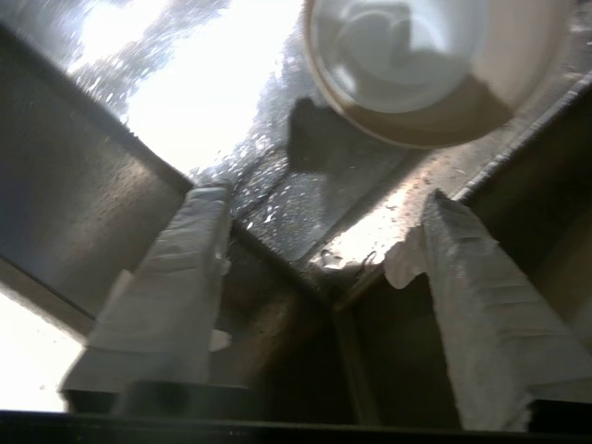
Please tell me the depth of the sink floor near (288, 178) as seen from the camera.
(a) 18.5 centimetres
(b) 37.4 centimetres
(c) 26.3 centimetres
b
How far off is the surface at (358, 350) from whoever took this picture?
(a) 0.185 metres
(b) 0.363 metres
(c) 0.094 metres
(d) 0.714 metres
b
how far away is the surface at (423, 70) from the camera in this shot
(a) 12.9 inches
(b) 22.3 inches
a
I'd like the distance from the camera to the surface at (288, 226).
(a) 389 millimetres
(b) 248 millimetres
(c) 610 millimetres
a
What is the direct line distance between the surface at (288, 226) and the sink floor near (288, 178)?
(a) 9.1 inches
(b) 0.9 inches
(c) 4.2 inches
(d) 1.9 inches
d
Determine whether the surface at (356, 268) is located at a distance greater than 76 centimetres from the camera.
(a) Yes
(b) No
b
